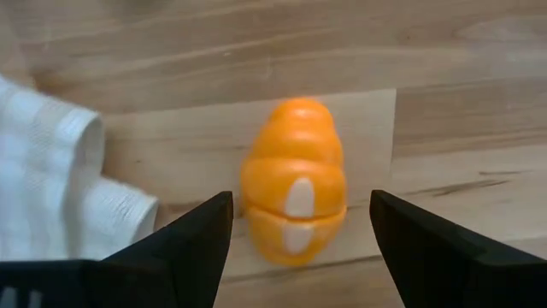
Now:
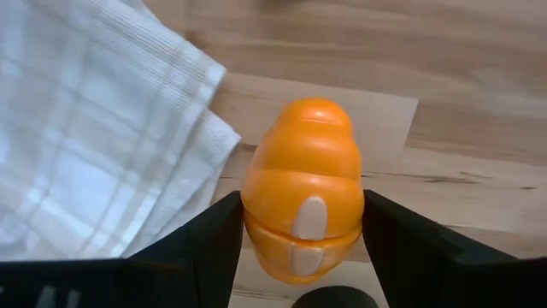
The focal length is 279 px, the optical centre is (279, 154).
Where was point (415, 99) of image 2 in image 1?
[392, 89]
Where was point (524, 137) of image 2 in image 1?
out of view
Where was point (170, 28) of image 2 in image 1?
[2, 72]
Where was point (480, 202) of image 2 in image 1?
[515, 205]
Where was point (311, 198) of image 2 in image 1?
moved
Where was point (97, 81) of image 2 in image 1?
out of view
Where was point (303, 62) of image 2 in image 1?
[215, 76]
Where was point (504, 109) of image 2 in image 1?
[521, 74]
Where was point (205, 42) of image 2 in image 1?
[63, 81]
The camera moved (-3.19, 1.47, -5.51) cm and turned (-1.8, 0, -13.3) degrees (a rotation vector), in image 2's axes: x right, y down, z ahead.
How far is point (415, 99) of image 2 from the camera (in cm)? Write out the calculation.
Same point in image 1: (392, 89)
Lens distortion: small
Without the rotation = (392, 89) rotated by (1.8, 0, 13.3) degrees = (406, 108)
Shift in x = 406 − 415 = -9 px, too small to triangulate
Depth by eye ≈ 17.3 cm
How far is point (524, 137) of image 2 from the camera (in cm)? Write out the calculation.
Same point in image 1: out of view, so can't triangulate
Depth by eye ≈ 18.1 cm
